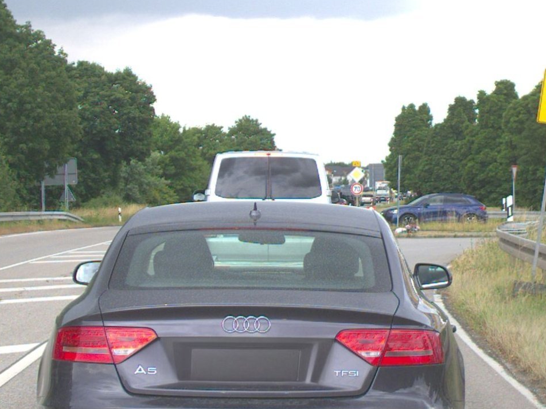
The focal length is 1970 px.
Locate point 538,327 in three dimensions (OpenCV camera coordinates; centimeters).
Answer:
(244, 112, 1809)

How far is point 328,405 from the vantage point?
7.46 meters

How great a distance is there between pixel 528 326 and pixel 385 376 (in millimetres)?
10939

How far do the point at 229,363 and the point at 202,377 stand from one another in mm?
117

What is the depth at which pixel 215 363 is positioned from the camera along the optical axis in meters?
7.50

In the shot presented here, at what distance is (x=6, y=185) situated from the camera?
253 feet

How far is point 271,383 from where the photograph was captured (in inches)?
294

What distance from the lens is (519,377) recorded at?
1516 centimetres

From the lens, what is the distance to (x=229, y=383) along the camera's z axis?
7.48 metres

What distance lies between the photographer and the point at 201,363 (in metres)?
7.49

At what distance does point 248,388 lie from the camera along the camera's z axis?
756cm

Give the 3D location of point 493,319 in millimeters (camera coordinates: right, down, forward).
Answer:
(2297, 1196, 20442)

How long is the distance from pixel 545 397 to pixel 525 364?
86.9 inches

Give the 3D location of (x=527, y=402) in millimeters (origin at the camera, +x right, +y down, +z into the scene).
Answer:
(1749, 1356, 13491)

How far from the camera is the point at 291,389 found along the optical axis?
7.62 metres
